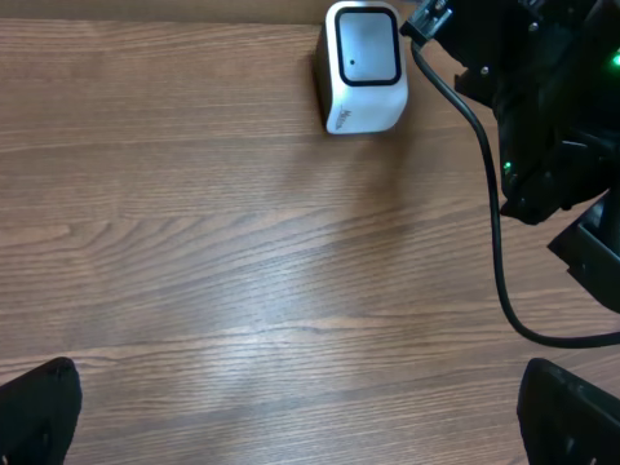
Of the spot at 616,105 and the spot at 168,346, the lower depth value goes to the spot at 616,105.
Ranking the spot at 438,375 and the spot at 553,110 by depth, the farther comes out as the spot at 438,375.
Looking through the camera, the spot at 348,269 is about forty-six centimetres away.
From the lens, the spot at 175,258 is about forty-two centimetres away.
